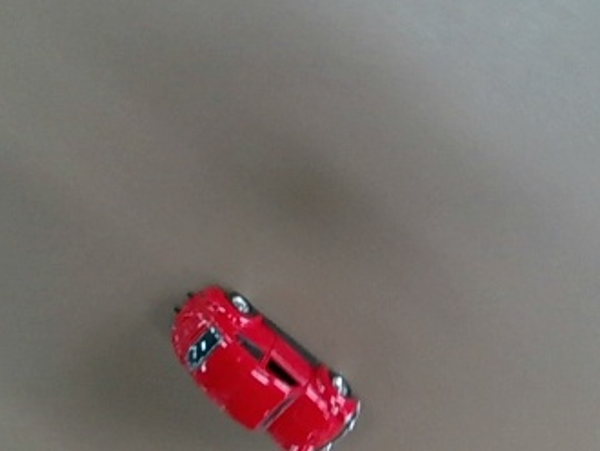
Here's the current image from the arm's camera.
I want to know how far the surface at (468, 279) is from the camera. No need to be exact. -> The depth is 366 mm.
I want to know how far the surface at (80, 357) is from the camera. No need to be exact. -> The depth is 408 mm.
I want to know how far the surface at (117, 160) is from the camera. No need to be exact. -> The depth is 366 mm.
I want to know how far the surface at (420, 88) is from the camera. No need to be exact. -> The depth is 338 mm.
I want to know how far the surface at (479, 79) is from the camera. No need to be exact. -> The depth is 334 mm.
